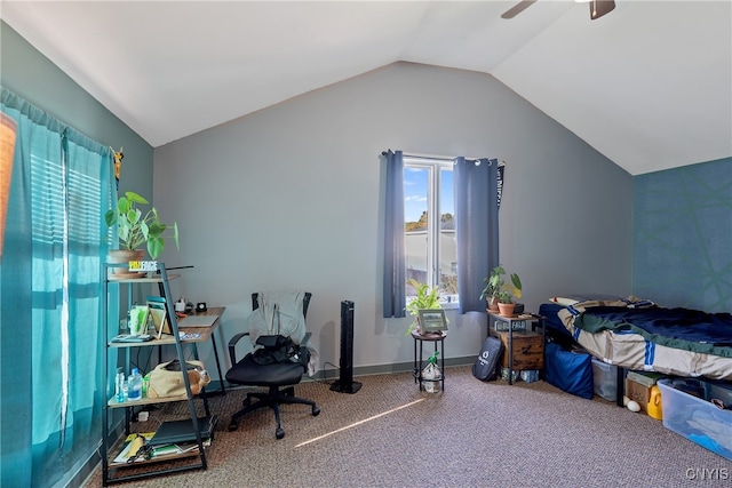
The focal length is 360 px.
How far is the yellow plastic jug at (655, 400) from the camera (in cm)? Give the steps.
Edge pixels: (656, 385), (657, 420)
Real span: about 28.2 cm
Span in the image = sqrt((657 - 656)^2 + (420 - 385)^2) = 35 px
Depth = focal length * real span / span in the image = 360 * 28.2 / 35 = 290.1 cm
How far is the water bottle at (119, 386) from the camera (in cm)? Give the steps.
Edge pixels: (119, 367), (118, 402)
Real span: about 21.0 cm
Span in the image = sqrt((119 - 118)^2 + (402 - 367)^2) = 35 px
Depth = focal length * real span / span in the image = 360 * 21.0 / 35 = 216.0 cm
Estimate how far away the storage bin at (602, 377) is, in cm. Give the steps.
Edge pixels: (593, 357), (613, 401)
Real span: about 43.1 cm
Span in the image = sqrt((613 - 593)^2 + (401 - 357)^2) = 48 px
Depth = focal length * real span / span in the image = 360 * 43.1 / 48 = 323.2 cm
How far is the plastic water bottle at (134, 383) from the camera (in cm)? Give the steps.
Edge pixels: (135, 367), (135, 400)
Real span: about 19.2 cm
Span in the image = 400 - 367 = 33 px
Depth = focal length * real span / span in the image = 360 * 19.2 / 33 = 209.5 cm
